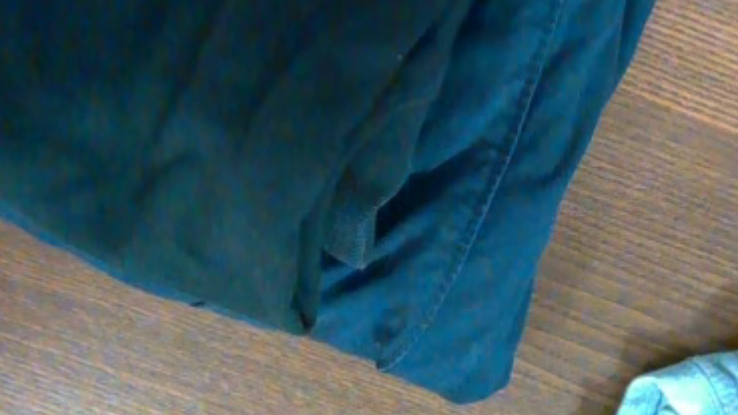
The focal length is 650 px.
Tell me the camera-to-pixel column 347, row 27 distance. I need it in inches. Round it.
Looks like 6 in.

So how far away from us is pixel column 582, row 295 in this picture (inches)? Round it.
Pixel column 582, row 295 sits about 9 in away.

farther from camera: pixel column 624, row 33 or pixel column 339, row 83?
My answer is pixel column 624, row 33.

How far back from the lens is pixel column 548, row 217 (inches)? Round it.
About 7 in.

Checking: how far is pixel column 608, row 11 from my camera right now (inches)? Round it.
About 7 in.

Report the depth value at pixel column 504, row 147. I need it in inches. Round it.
7 in.

